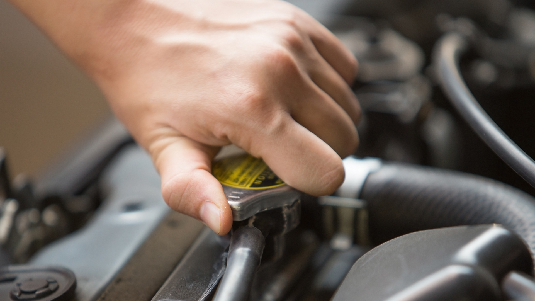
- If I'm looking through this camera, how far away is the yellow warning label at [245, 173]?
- Its depth is about 31.1 centimeters.
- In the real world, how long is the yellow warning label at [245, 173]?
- Estimated 3.8 centimeters.
